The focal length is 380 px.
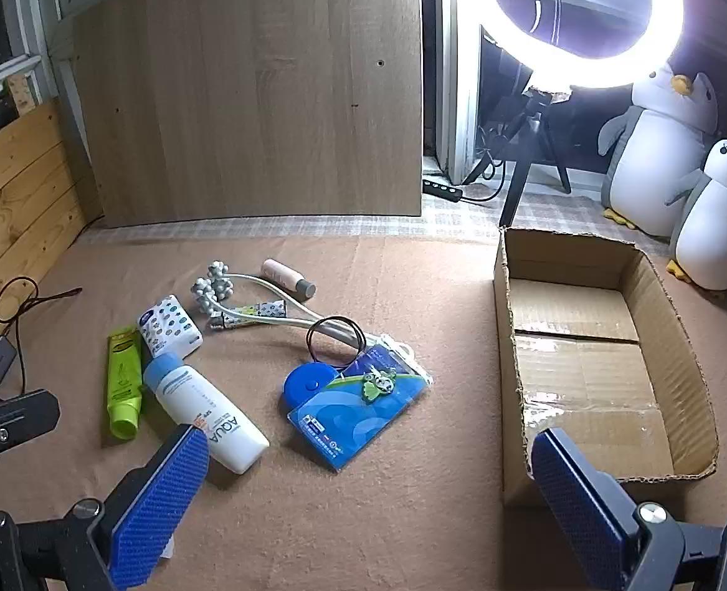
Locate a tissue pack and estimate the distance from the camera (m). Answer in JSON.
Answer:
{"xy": [170, 325], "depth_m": 0.357}

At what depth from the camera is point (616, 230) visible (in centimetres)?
48.0

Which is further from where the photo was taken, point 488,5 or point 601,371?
point 488,5

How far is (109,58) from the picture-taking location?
424 millimetres

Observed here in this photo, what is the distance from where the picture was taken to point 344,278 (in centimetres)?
43.0

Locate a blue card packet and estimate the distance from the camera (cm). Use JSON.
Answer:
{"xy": [357, 416], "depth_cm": 29.2}

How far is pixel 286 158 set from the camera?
1.635 ft

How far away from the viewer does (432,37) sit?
1.564ft

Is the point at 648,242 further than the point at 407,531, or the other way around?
the point at 648,242

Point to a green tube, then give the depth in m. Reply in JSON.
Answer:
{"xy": [123, 380], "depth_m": 0.330}

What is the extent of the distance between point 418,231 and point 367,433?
28.9 centimetres

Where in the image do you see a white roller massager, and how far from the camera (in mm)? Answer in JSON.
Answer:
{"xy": [344, 332], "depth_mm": 345}

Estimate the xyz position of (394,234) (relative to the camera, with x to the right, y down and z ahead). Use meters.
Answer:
(0.039, -0.077, 0.485)

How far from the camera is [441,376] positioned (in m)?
0.327

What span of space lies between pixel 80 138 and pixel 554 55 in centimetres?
81.6

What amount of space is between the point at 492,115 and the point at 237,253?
0.413 meters

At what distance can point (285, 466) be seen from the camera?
10.83 inches

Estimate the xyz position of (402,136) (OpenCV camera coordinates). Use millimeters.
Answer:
(49, -204, 462)

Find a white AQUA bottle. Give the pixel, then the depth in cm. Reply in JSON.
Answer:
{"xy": [204, 409], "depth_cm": 28.5}

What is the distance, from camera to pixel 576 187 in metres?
0.567

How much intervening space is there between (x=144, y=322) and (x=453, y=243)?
1.218ft

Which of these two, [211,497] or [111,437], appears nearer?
[211,497]

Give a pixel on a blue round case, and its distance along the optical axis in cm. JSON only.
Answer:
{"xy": [307, 384], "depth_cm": 31.3}
